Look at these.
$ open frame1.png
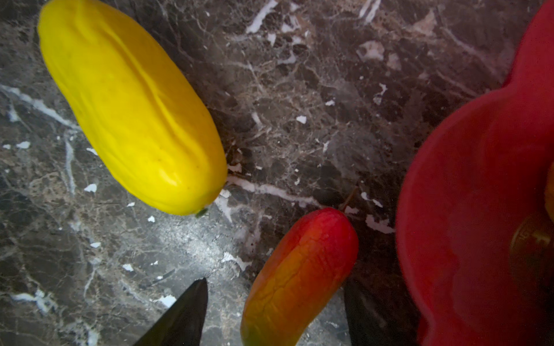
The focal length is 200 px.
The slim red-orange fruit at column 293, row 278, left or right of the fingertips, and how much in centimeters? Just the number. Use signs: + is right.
+0.9
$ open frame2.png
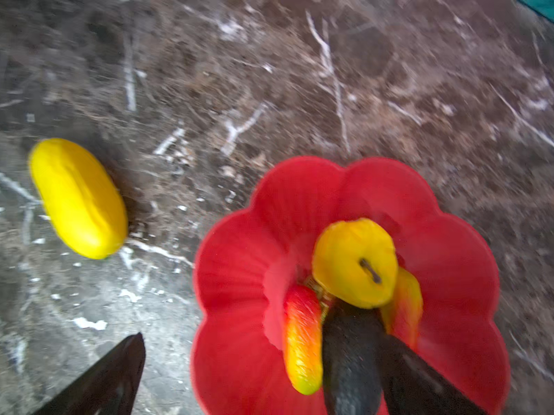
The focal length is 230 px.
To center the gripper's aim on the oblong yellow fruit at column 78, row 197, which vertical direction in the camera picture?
up
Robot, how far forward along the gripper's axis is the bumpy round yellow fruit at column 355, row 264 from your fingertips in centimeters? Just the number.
7.6
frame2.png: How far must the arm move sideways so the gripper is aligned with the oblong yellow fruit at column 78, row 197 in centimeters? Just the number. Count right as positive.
-14.6
